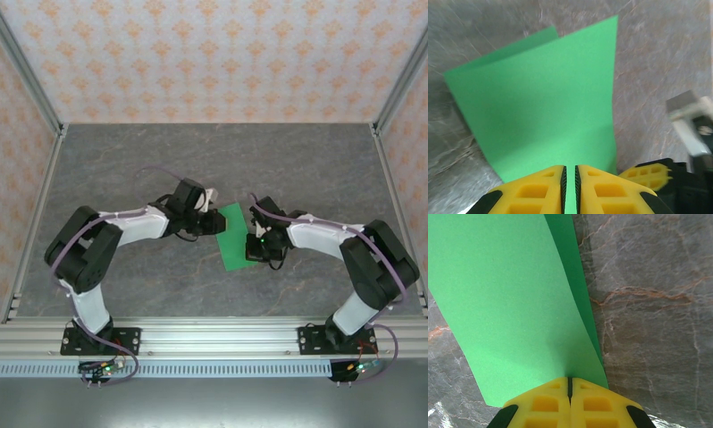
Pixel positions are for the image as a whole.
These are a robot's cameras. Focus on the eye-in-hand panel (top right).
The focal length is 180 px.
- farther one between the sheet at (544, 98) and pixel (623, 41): pixel (623, 41)
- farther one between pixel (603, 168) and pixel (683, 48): pixel (683, 48)
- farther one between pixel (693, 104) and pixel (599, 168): pixel (599, 168)
